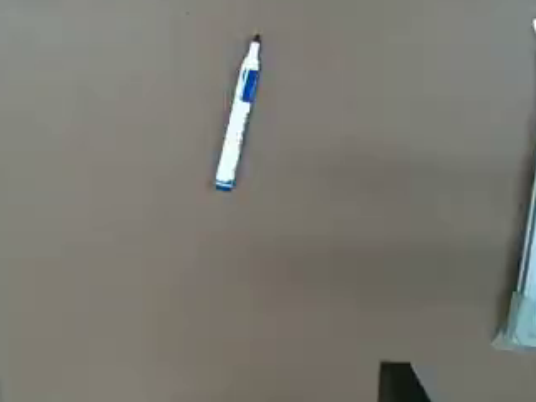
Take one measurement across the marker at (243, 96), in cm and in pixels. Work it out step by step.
Actual size ≈ 13.8 cm
Endpoints: (223, 190), (258, 33)
Size in the image = sqrt((258 - 223)^2 + (190 - 33)^2) = 161 px
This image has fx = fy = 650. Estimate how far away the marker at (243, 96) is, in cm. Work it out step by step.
Depth = focal length * actual size / size in the image = 650 * 13.8 / 161 = 55.7 cm
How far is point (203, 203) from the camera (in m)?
0.574
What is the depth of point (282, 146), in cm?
57.0
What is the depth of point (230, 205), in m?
0.574
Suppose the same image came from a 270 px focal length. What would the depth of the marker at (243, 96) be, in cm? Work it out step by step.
Depth = focal length * actual size / size in the image = 270 * 13.8 / 161 = 23.1 cm
